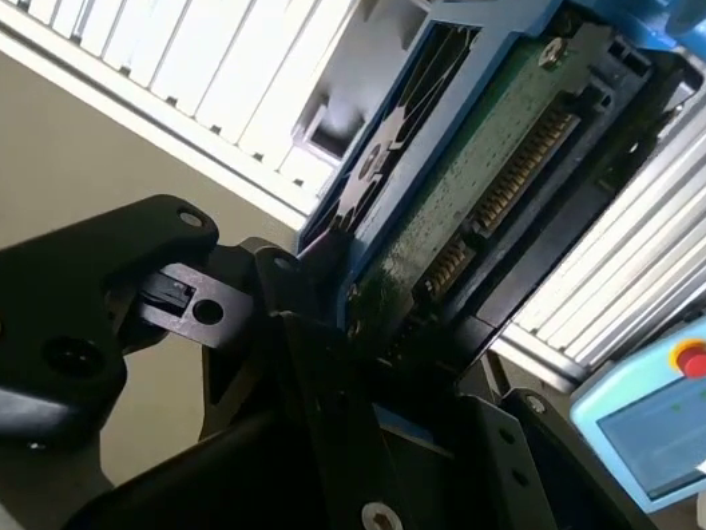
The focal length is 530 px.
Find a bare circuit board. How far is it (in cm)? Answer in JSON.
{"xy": [515, 125], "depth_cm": 10.3}
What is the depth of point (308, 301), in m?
0.12
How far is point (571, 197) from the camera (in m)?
0.10
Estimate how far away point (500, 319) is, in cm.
10.6
